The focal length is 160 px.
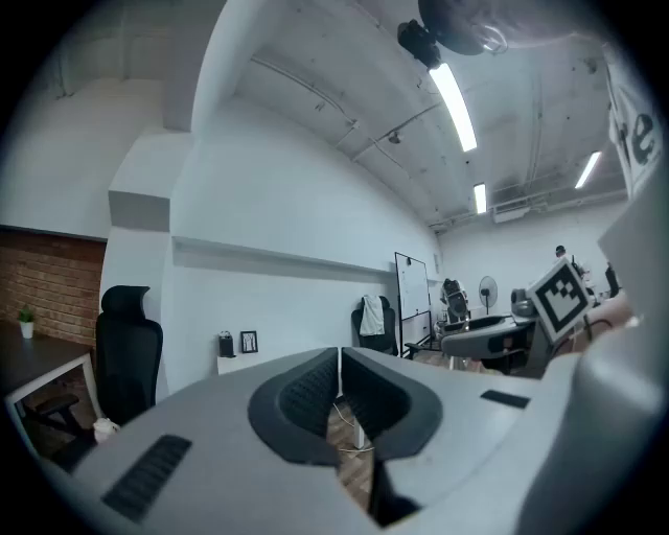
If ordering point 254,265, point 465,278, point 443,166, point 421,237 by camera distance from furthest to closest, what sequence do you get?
point 465,278 > point 421,237 > point 443,166 > point 254,265

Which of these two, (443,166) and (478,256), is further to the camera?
(478,256)

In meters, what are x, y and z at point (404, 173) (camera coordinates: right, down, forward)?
(1.228, -1.674, 2.471)

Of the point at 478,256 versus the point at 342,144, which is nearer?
the point at 342,144

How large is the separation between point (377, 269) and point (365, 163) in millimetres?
1714

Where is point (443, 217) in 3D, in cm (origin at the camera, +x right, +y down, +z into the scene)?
(310.9, -141.2, 392.3)

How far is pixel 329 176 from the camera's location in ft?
5.555

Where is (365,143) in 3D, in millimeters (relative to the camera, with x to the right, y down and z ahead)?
(413, -1723, 1856)

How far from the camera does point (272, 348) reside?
1.110 metres

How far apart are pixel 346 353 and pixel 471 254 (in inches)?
219.36

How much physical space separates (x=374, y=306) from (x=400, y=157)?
2.357 metres

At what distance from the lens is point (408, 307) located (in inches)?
80.88

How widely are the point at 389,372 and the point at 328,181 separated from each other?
1.895 m

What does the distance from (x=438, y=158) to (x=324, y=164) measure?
2.077 m

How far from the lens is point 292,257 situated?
1.301 meters

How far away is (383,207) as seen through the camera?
2.415 m

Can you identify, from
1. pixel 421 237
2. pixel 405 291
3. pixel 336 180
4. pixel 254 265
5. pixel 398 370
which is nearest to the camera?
pixel 398 370

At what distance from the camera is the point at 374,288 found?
6.983 ft

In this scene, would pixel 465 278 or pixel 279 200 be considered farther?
pixel 465 278

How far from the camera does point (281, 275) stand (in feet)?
4.238

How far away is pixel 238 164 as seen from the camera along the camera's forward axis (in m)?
1.005

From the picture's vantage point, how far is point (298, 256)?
128.3 centimetres

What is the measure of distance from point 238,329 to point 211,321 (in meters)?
0.199
